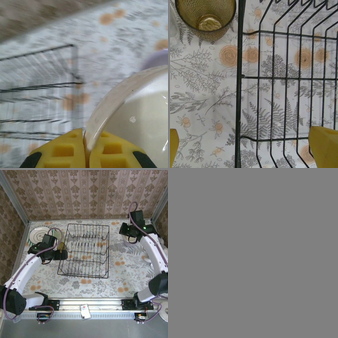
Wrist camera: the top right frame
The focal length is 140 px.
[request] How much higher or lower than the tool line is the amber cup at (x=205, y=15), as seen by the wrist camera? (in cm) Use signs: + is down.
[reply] -7.6
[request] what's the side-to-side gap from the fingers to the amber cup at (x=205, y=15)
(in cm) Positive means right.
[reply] -6.3
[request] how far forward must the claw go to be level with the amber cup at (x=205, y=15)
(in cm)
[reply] 19.8
